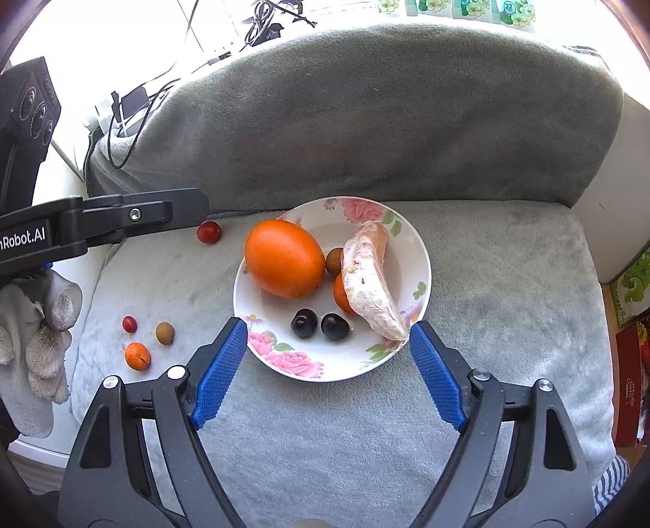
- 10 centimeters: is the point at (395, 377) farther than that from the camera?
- Yes
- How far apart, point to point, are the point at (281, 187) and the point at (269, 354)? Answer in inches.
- 7.3 inches
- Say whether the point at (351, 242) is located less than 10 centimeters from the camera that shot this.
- No
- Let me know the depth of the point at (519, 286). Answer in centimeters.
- 18.4 centimeters
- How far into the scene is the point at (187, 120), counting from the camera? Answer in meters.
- 0.198 meters
